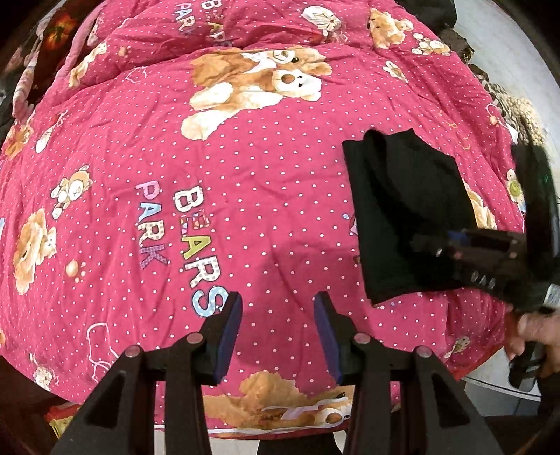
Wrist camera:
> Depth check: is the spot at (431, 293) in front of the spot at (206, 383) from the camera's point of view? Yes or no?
no
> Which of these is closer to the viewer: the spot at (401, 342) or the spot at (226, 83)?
In the depth comparison of the spot at (401, 342) and the spot at (226, 83), the closer one is the spot at (401, 342).
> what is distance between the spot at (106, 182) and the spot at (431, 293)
The distance from the spot at (106, 182) to the spot at (431, 293) is 453 mm.
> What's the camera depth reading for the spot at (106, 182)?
From the lens, the spot at (106, 182) is about 220 mm away.
